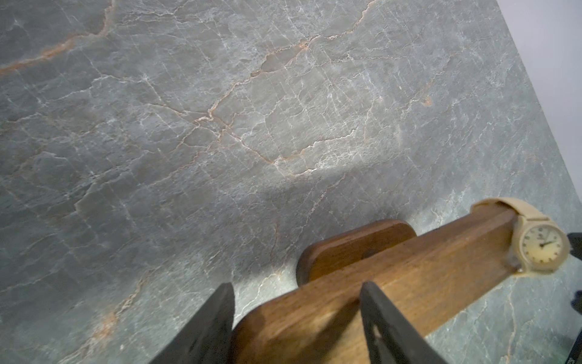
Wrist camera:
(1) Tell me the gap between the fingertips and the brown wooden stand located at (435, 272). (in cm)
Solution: 8.3 centimetres
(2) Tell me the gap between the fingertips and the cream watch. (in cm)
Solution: 16.0 centimetres
